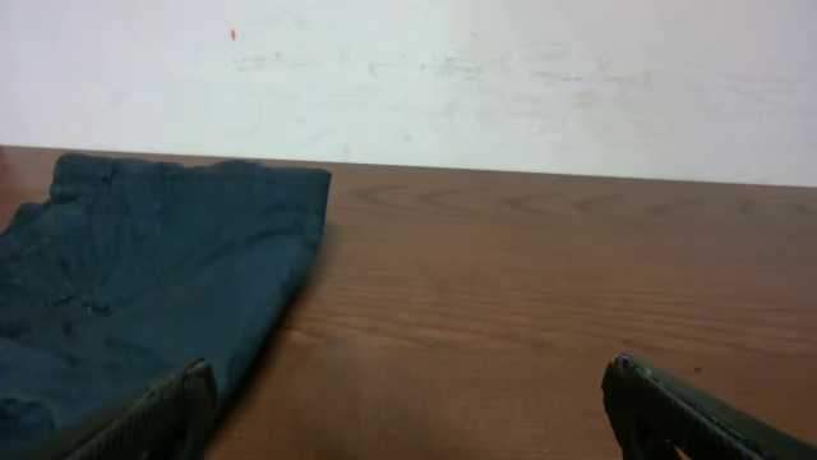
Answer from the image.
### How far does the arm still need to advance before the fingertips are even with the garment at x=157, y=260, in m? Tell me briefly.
0.212m from the fingertips.

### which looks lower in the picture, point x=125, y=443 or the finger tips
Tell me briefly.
In the picture, point x=125, y=443 appears lower than the finger tips.

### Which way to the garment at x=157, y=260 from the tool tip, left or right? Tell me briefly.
Left, judging by the image.

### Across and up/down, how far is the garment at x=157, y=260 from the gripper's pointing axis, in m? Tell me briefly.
The gripper should go 0.201m left and 0.092m down.

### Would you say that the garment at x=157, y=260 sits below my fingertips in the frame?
No.

